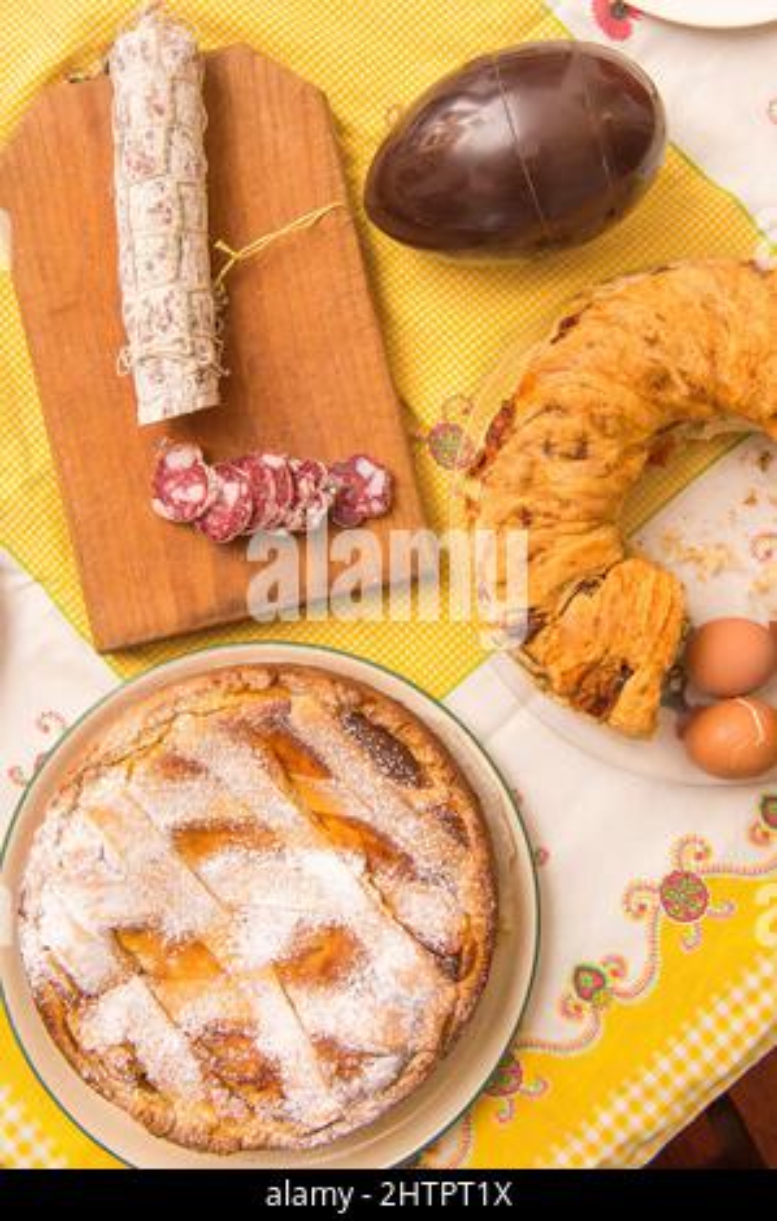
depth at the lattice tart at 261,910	1.124 metres
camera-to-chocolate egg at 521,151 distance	1.079 metres
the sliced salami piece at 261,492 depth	1.144 metres
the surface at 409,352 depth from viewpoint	1.203 metres
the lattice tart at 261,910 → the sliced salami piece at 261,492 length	0.238 metres
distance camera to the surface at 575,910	1.190 metres
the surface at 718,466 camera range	1.195 metres
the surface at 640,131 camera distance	1.089 metres
